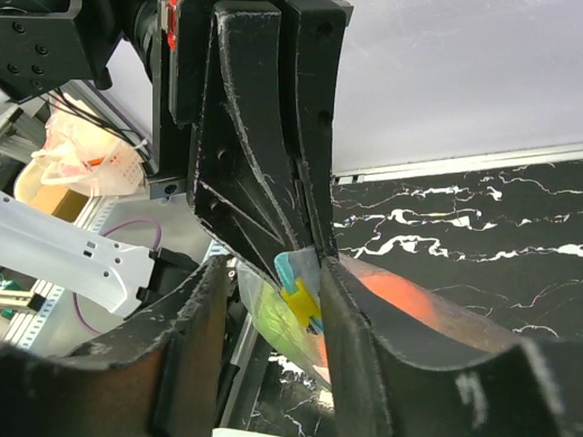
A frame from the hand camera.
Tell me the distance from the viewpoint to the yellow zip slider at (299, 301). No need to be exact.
7 inches from the camera.
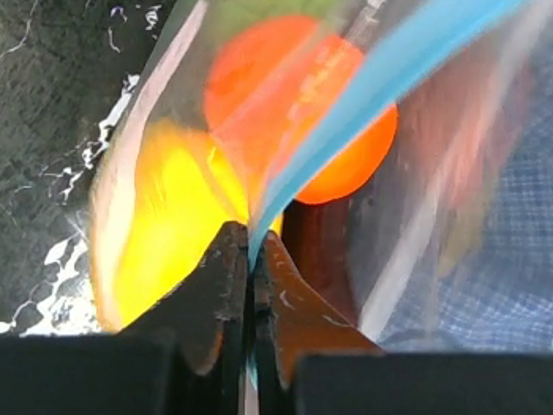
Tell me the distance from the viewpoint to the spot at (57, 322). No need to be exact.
13 inches from the camera.
